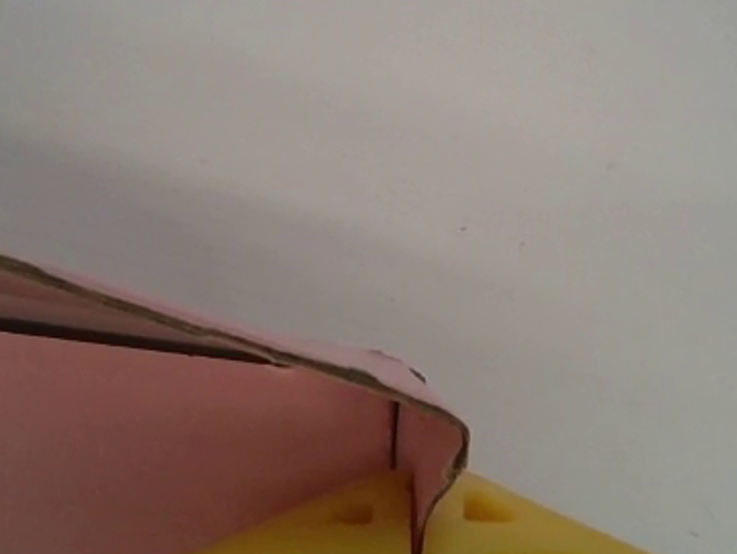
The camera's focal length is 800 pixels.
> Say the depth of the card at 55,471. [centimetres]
The depth is 17.8 centimetres.
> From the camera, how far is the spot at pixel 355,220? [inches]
The spot at pixel 355,220 sits about 9.3 inches away.
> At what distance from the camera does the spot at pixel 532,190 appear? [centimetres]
Somewhere near 25.6 centimetres.
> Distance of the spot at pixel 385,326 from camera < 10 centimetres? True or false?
false
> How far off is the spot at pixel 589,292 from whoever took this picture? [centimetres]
Maybe 24.2 centimetres.
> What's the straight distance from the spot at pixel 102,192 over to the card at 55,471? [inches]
Close to 3.1 inches.
